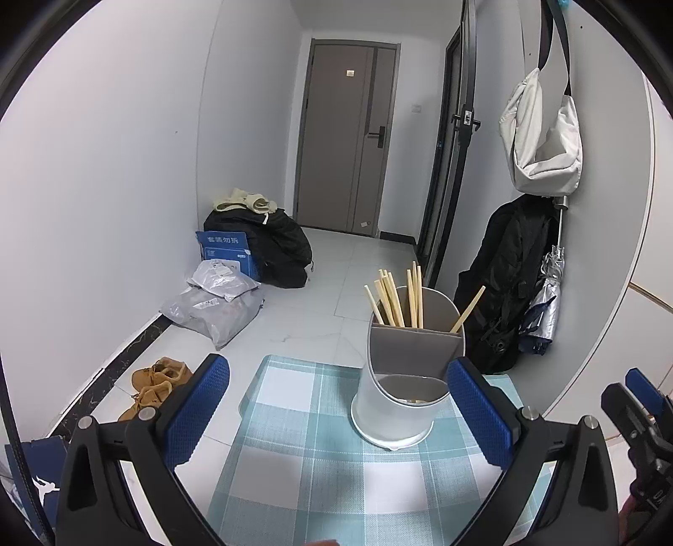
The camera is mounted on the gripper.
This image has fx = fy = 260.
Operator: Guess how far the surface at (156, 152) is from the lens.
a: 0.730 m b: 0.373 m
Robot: a: 0.730 m
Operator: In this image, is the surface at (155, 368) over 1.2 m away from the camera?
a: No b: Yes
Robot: a: No
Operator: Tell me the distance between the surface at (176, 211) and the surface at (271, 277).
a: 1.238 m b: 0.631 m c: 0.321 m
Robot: b: 0.631 m
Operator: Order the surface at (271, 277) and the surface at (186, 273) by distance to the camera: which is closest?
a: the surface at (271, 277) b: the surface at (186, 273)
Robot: b: the surface at (186, 273)
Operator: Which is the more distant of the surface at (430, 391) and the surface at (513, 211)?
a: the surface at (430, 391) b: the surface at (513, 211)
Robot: b: the surface at (513, 211)
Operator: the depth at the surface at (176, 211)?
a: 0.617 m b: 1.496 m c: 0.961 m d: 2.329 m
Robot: c: 0.961 m
